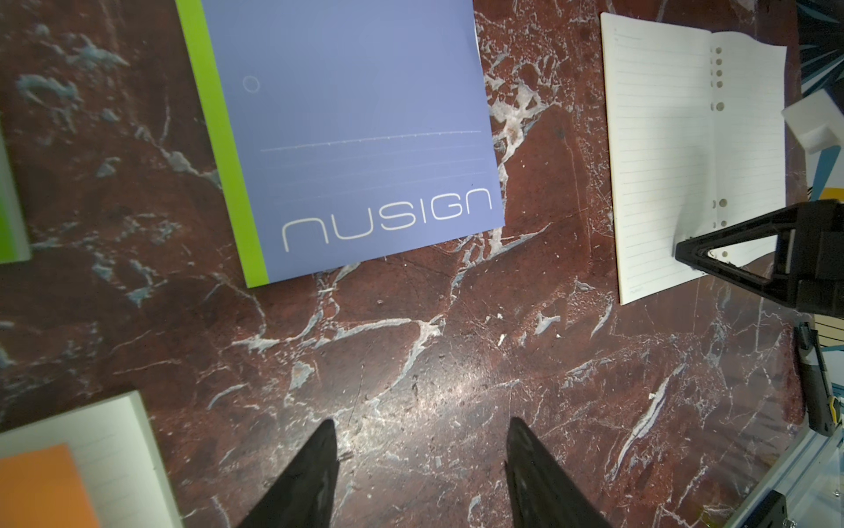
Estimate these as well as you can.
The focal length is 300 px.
Q1. In 'the page at (x=655, y=56) is ___ the camera than the notebook at (x=344, y=90)', which phrase, farther from or closer to, would make the sentence right?
A1. Farther from.

Q2. Turn the photo upside down with a half-turn. Is the page at (x=655, y=56) then to the right or left of the notebook at (x=344, y=90)?
A2. Left.

Q3. With the camera turned upside down around its lens axis, which side of the page at (x=655, y=56) would the notebook at (x=344, y=90) be on, right or left?
A3. Right.

